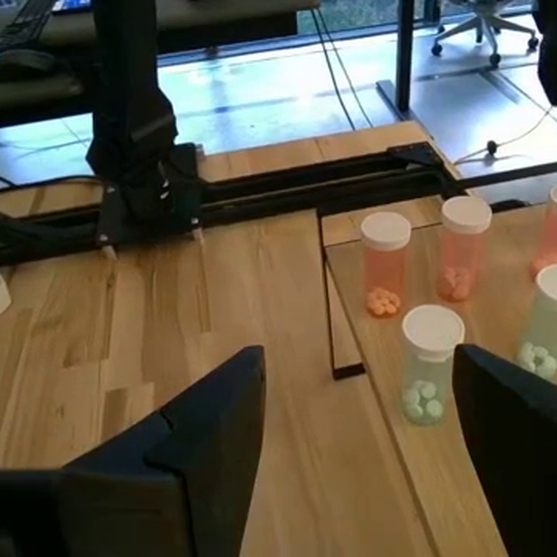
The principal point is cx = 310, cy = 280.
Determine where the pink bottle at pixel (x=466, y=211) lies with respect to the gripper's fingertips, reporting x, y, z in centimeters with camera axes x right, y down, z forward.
(7.0, -5.5, 16.4)
